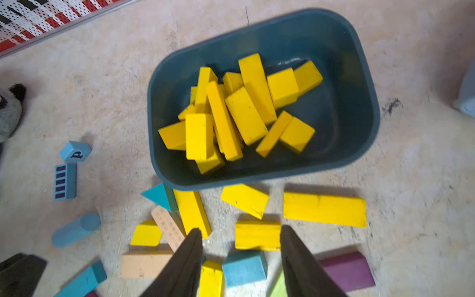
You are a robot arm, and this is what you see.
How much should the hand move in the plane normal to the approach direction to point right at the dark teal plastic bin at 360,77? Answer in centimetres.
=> right by 12.1cm, up by 7.1cm
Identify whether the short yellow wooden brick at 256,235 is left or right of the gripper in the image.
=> right
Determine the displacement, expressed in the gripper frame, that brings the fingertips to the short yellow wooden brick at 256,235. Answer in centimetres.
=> right by 2.1cm, down by 10.0cm, forward by 7.8cm
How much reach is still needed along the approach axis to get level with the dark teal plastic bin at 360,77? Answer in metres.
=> 0.117m
